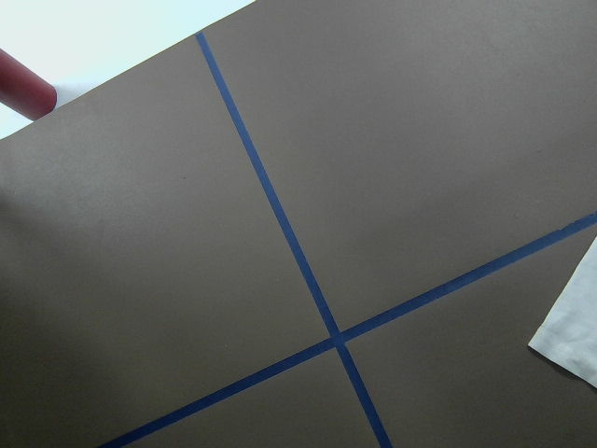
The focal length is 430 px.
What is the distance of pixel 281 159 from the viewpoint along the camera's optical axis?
47.4 cm

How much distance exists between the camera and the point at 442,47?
1.534ft

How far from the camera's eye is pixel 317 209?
1.485 feet

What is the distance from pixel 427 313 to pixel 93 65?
628 mm

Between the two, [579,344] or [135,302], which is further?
[135,302]

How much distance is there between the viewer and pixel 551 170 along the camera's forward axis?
418 mm

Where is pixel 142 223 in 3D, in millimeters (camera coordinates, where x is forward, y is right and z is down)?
(487, -176, -3)

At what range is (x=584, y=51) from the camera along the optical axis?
17.23 inches

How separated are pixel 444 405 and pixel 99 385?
0.346 meters

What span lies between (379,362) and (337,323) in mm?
53

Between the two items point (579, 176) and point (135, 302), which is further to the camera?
point (135, 302)

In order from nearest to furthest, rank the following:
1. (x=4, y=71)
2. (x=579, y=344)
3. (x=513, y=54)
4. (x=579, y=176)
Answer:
(x=579, y=344) → (x=579, y=176) → (x=513, y=54) → (x=4, y=71)

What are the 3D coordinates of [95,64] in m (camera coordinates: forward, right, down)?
(0.691, -0.324, -0.258)

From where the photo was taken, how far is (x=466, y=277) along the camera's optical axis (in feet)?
1.349

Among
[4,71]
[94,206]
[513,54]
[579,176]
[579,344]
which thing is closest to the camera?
[579,344]

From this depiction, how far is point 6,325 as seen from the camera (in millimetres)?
490

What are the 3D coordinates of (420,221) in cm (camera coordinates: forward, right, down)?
(43.1, 12.0, -0.5)

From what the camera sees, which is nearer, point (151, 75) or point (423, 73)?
point (423, 73)

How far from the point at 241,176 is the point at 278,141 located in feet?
0.186

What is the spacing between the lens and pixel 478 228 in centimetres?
41.9

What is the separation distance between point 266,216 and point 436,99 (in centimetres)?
21.7

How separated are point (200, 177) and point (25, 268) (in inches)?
9.09

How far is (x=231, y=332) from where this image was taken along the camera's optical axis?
440 millimetres
